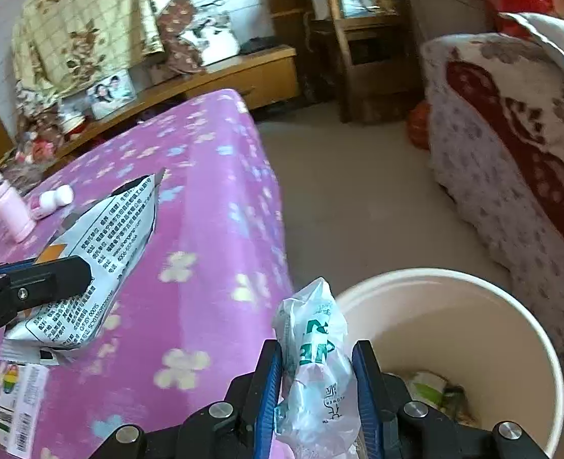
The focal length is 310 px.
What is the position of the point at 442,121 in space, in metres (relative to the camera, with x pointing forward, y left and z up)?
(0.738, -0.423, 0.308)

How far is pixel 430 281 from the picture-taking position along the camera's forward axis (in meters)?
0.298

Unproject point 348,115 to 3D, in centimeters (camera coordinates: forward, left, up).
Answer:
(141.4, -30.7, 55.2)

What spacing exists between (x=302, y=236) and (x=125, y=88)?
1.284 m

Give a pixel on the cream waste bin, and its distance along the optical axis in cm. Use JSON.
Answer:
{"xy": [511, 312], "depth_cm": 24.1}

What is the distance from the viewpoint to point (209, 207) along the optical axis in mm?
342

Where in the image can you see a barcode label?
(16, 414)

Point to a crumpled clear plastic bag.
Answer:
(315, 373)

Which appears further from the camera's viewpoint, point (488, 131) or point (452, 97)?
point (452, 97)

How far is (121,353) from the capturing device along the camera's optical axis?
0.223 metres

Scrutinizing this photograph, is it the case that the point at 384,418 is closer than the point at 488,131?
Yes

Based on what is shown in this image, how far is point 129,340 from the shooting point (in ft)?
0.759

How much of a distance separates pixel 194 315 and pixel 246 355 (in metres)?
0.058

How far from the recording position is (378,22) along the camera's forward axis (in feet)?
3.695

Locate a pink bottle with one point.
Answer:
[9,205]

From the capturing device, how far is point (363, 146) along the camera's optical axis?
48.55 inches

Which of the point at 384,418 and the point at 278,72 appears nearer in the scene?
the point at 384,418

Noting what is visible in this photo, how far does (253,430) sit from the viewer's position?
0.067m

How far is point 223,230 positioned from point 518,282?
0.673 meters

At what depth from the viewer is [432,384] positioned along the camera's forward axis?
39.2 centimetres

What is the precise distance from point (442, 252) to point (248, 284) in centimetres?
66.8
